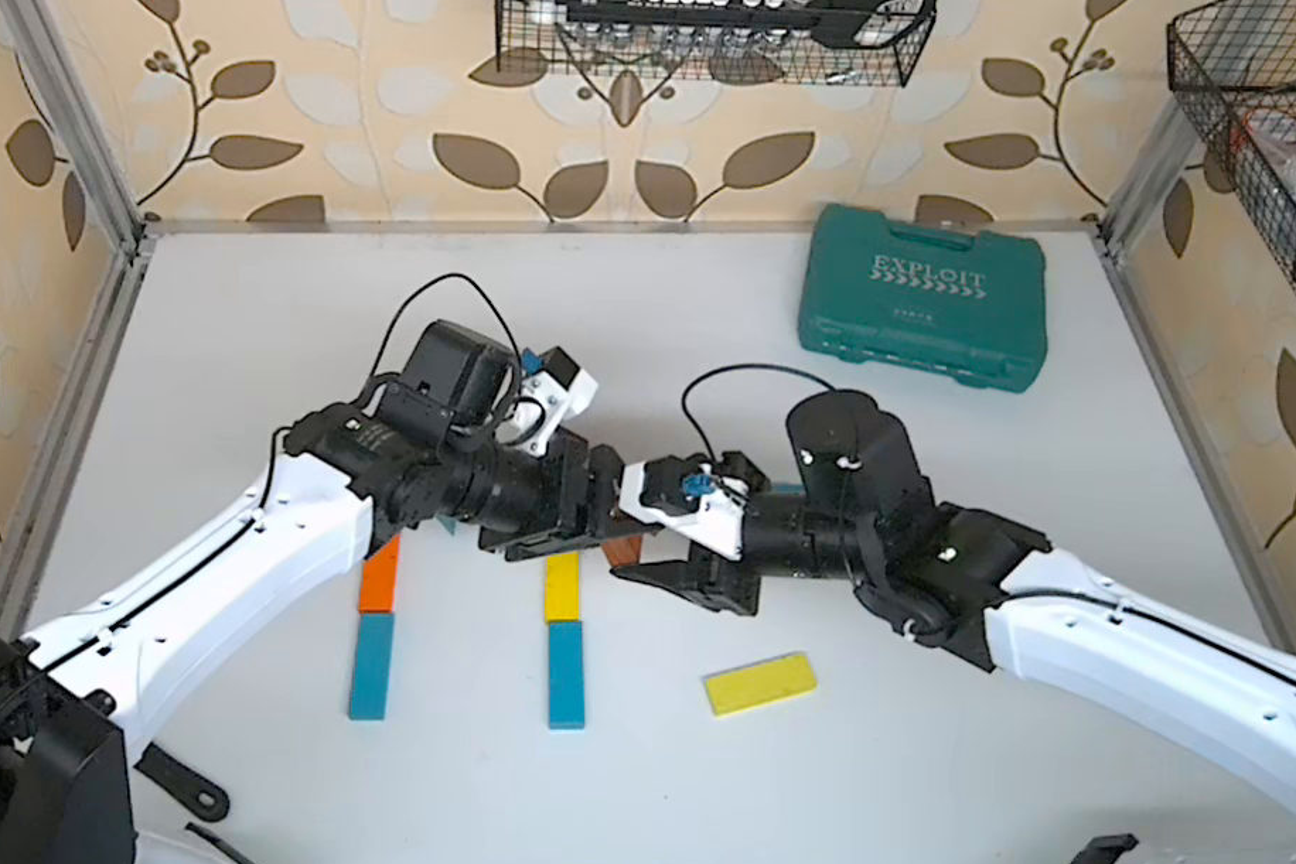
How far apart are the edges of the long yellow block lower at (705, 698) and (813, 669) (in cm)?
9.6
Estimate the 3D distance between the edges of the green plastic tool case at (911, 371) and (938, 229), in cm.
18.5
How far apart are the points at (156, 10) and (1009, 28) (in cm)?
86.1
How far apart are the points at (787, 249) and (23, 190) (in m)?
0.83
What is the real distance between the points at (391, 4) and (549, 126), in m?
0.22
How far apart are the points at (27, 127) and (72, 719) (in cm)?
82.3
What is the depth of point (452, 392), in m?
0.64
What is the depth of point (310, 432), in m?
0.60
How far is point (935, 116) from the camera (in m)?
1.14
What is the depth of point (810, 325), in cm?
109.1
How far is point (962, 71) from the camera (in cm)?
109.0
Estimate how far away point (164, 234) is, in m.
1.25
